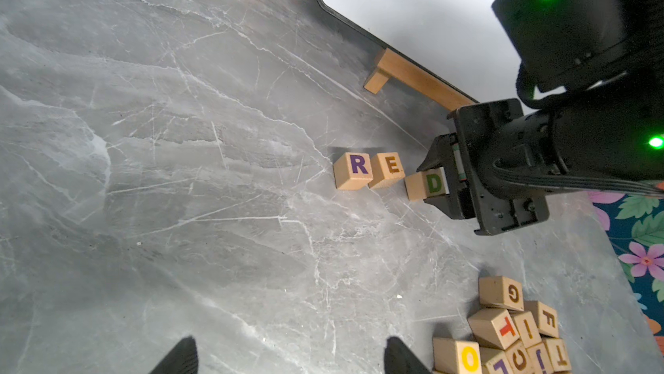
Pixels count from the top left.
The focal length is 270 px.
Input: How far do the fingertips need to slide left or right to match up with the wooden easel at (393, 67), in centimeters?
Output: 12.0 cm right.
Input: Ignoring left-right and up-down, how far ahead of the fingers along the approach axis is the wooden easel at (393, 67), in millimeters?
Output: 294 mm.
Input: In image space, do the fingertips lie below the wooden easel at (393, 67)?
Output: Yes.
